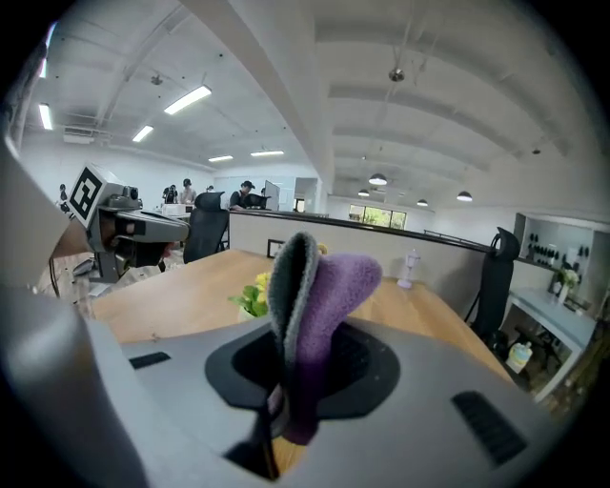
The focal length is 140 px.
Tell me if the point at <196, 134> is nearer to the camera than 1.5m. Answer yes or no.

No.

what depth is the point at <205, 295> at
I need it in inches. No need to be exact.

It's about 15in away.

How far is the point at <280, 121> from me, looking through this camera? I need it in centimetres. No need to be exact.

It's 313cm away.

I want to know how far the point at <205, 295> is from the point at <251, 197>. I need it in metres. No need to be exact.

Best guess: 1.25m.

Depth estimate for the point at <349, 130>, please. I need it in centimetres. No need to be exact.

I'd estimate 316cm.

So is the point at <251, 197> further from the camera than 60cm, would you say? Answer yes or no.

Yes.

